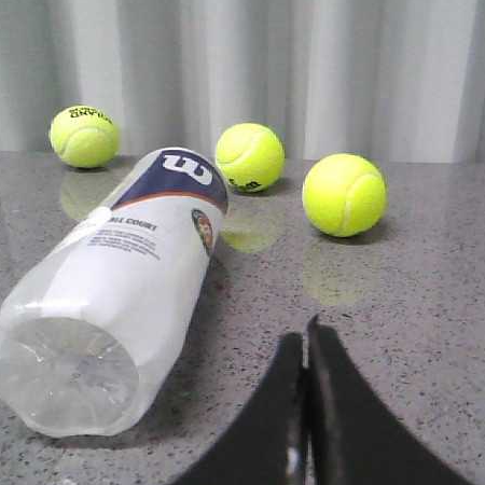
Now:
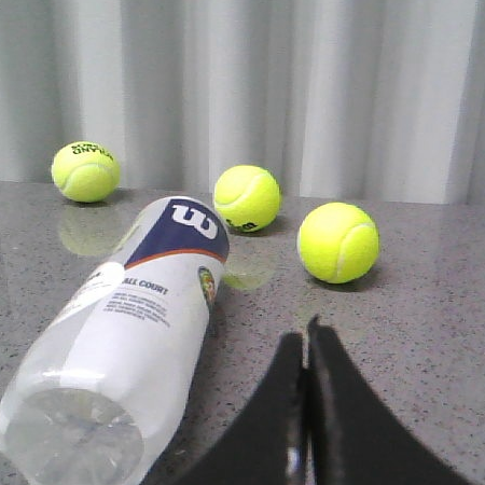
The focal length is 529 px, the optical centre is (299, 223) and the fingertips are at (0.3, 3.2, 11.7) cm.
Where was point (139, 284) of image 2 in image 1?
[126, 221]
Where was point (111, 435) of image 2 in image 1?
[104, 367]
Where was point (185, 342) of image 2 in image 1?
[180, 275]
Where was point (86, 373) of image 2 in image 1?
[69, 302]
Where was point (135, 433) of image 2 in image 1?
[127, 362]
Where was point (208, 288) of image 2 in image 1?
[204, 229]
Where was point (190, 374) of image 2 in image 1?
[188, 309]
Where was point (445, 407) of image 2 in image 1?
[459, 348]
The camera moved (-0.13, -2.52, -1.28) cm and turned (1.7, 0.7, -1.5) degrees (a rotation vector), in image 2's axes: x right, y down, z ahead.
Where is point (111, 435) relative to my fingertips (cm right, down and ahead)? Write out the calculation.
Same point in image 1: (104, 367)
Lens distortion: small
Corrected for the turn = (104, 367) rotated by (-1.7, -0.7, 1.5) degrees = (91, 379)
Parallax in y = 379 − 435 = -56 px
Pixels from centre = 379 − 223 = 156 px
Depth = (focal length × move down − pixels from centre × move ahead) / parallax = (529 × (-2.52) − 156 × (-1.28)) / (-56) = (-1333.08 − (-199.68)) / (-56) = -1133.4 / (-56) = 20.2 cm
Right of the camera = (x − centre x) × depth / focal length = (111 − 299) × 20.2 / 529 = -7.2 cm
Down from the camera = (y − centre y) × depth / focal length = (435 − 223) × 20.2 / 529 = 8.1 cm
Offset = (right, down, depth) − fingertips = (-7.2, 8.1, 20.2) − (0.3, 3.2, 11.7) = (-7.5, 4.9, 8.5) cm
Between the fingers? no
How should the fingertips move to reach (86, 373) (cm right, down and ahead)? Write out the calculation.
Same point in image 1: (69, 302)
Lens distortion: small
Corrected for the turn = (69, 302) rotated by (-1.7, -0.7, 1.5) degrees = (58, 312)
Parallax in y = 312 − 373 = -61 px
Pixels from centre = 312 − 223 = 89 px
Depth = (focal length × move down − pixels from centre × move ahead) / parallax = (529 × (-2.52) − 89 × (-1.28)) / (-61) = (-1333.08 − (-113.92)) / (-61) = -1219.16 / (-61) = 20.0 cm
Right of the camera = (x − centre x) × depth / focal length = (86 − 299) × 20.0 / 529 = -8.1 cm
Down from the camera = (y − centre y) × depth / focal length = (373 − 223) × 20.0 / 529 = 5.7 cm
Offset = (right, down, depth) − fingertips = (-8.1, 5.7, 20.0) − (0.3, 3.2, 11.7) = (-8.4, 2.5, 8.3) cm
Between the fingers? no
